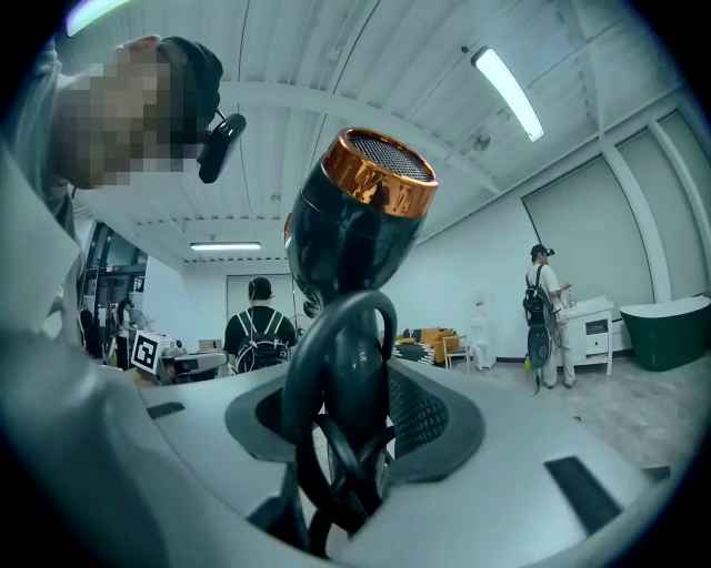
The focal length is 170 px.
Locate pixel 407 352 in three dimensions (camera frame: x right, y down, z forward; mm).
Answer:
(1071, 1622, 3389)

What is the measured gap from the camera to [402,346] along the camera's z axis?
11.883ft

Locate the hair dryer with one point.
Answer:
(357,223)

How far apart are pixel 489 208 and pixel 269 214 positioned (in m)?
3.605

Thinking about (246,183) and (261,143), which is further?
(246,183)

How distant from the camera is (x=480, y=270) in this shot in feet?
8.440

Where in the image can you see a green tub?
(667, 327)

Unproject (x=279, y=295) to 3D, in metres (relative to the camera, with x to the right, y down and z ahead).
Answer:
(-2.006, 0.462, 4.056)

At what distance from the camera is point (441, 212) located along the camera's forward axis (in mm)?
2857

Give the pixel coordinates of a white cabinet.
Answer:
(589, 323)

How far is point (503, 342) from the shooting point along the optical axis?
7.047ft

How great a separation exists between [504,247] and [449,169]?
61.24 inches

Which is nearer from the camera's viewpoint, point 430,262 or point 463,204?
point 463,204

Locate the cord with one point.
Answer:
(347, 457)

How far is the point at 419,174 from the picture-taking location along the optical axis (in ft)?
0.254

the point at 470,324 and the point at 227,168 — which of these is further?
the point at 470,324

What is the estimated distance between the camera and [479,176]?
66.64 inches

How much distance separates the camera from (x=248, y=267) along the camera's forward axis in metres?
3.809

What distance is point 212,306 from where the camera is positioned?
3.293 meters

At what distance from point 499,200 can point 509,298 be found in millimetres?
1640

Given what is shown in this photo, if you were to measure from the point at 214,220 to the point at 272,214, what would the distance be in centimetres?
92.6
